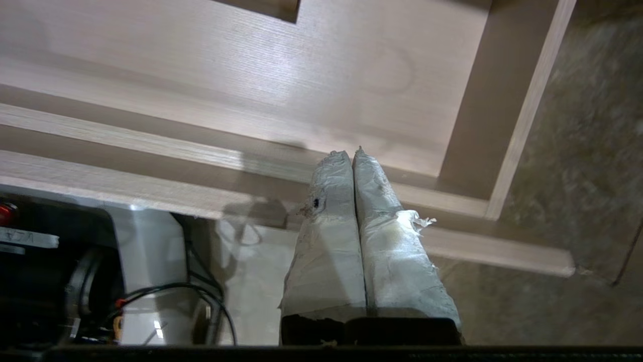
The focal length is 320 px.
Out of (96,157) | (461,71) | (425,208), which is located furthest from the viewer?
(461,71)

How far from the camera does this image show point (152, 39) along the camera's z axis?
1.239 feet

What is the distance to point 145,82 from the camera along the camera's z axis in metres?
0.387

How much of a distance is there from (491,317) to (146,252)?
1.684ft

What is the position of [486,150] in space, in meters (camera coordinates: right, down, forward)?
(0.187, -0.038, 0.366)

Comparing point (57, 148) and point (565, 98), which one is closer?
point (57, 148)

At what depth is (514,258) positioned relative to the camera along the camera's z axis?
27.5 centimetres

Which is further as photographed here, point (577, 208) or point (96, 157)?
point (577, 208)

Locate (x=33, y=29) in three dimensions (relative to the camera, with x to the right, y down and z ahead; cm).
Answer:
(-32.4, -17.2, 36.0)

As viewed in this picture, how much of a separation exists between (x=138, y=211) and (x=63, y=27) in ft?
0.777

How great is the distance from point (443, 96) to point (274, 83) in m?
0.227

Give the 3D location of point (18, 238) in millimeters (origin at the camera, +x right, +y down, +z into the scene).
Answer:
(-428, 77, 452)

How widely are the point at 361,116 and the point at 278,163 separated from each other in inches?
6.36

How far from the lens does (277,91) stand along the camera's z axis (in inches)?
16.14

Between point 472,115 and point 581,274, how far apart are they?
0.217m

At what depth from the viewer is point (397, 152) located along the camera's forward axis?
1.466 ft

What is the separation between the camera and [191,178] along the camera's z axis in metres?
0.256

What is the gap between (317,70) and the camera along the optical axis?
41.1 centimetres

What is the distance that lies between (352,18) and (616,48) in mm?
303

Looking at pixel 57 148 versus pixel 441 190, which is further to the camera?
pixel 441 190

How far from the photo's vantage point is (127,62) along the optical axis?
1.247 ft

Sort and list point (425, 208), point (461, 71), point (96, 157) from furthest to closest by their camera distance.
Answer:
point (461, 71) > point (425, 208) > point (96, 157)

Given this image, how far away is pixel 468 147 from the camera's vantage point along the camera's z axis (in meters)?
0.401
